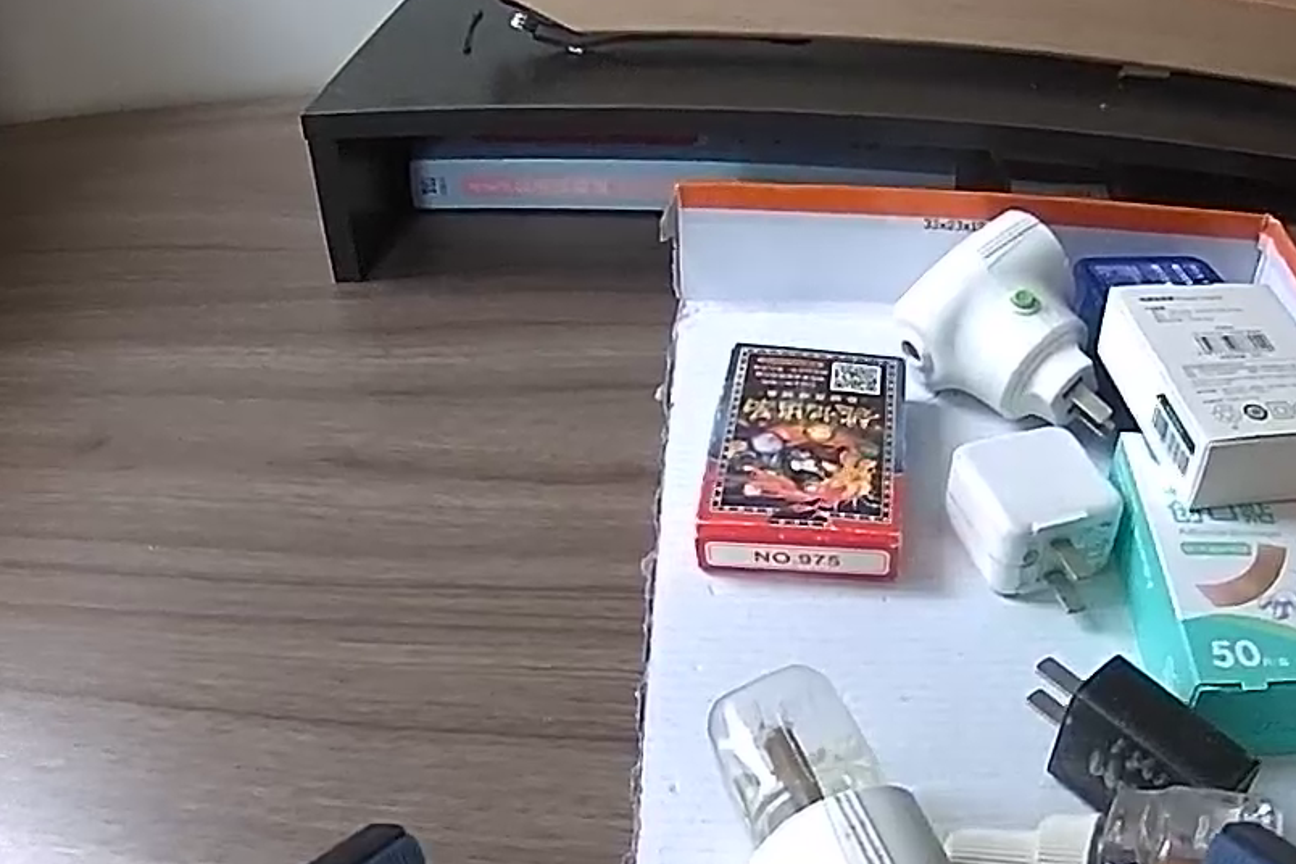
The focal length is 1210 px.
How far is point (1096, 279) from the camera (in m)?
0.408
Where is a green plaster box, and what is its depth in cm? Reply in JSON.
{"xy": [1283, 614], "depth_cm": 29.8}
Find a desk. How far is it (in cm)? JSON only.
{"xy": [99, 510], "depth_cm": 35.4}
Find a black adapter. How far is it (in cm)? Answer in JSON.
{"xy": [1130, 735], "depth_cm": 26.8}
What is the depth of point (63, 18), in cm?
55.8
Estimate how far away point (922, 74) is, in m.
0.438
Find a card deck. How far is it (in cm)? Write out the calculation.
Position in the image: (808, 461)
Edge pixels: (706, 457), (901, 466)
Span in the image = √((901 − 706)² + (466 − 457)²) = 195 px
True span ≈ 5.7 cm
Distance = focal length × true span / span in the image = 1210 × 5.7 / 195 = 35.4 cm
